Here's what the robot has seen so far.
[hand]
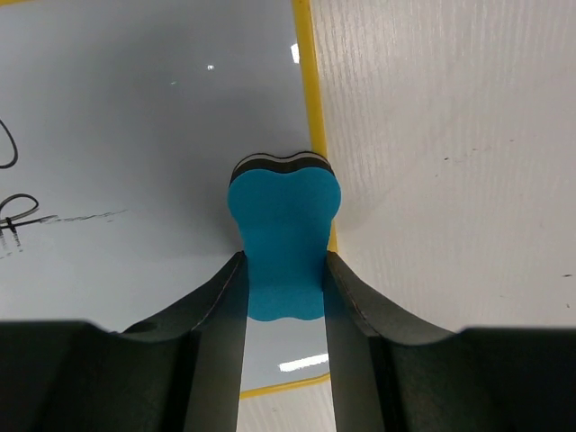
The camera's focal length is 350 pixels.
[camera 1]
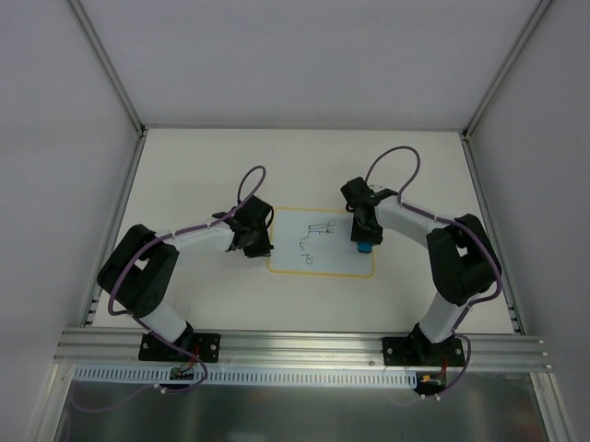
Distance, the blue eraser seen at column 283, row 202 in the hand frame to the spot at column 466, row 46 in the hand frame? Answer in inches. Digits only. 3.5
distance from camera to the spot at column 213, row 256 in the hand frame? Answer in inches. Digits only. 6.4
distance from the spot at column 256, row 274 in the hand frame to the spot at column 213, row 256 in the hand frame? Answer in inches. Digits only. 1.3
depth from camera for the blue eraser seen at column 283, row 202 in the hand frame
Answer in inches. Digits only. 4.9
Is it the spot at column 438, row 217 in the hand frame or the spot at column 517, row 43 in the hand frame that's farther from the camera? spot at column 438, row 217 in the hand frame
